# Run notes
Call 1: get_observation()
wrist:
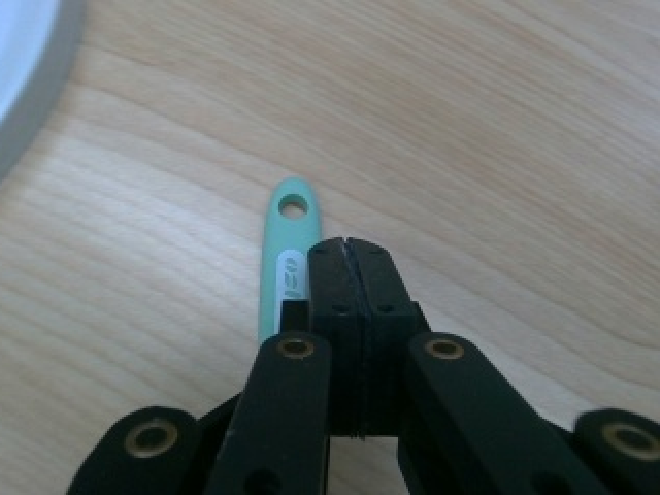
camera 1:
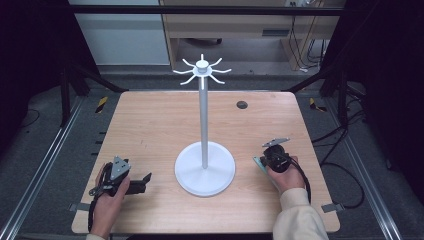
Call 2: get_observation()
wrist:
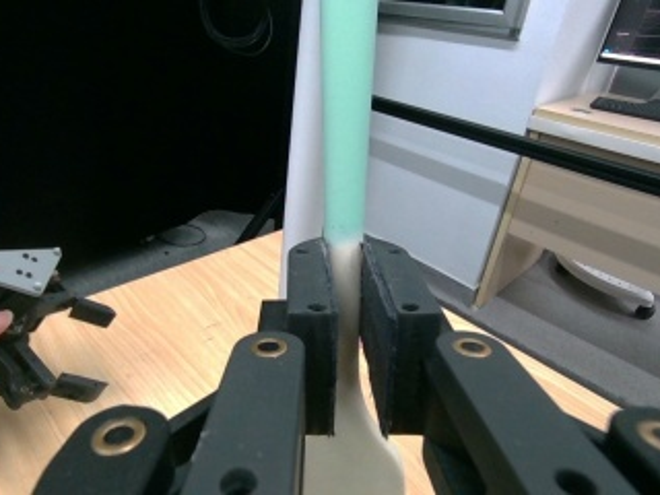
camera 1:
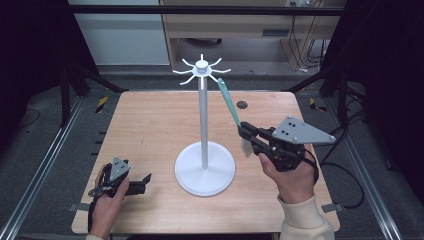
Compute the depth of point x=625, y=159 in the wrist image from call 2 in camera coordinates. 1261 millimeters.
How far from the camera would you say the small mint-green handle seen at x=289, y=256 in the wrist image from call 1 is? 94 millimeters.
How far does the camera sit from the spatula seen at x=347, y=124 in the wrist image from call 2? 91 millimeters.
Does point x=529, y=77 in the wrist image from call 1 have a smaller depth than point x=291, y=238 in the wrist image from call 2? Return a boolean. True
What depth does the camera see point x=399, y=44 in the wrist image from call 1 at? 143 millimeters.
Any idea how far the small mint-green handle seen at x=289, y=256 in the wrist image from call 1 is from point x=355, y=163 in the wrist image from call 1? 46 millimeters.
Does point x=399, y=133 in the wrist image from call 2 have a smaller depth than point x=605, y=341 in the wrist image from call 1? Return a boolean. False
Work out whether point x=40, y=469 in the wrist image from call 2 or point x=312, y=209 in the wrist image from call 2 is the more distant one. Point x=40, y=469 in the wrist image from call 2.
